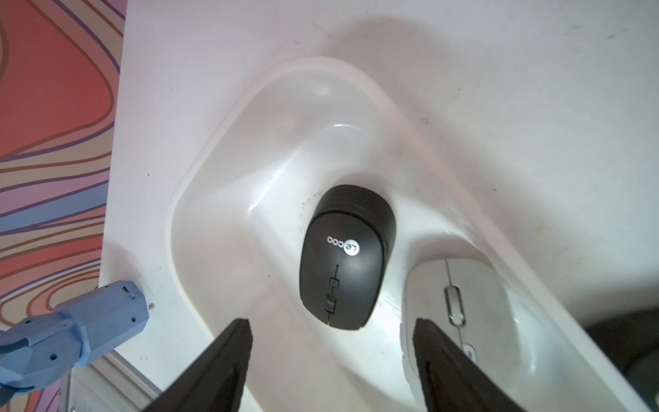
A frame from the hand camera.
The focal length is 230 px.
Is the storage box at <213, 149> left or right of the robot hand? left
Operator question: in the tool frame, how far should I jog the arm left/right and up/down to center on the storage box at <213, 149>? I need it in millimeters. 68 mm to the left; 53 mm up
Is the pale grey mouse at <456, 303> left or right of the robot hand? right
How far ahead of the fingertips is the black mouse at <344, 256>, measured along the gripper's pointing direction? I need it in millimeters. 55 mm
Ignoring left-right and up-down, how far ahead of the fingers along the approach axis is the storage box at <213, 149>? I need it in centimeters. 7.1 cm
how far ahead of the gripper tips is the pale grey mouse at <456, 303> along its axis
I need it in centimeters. 2.9 cm
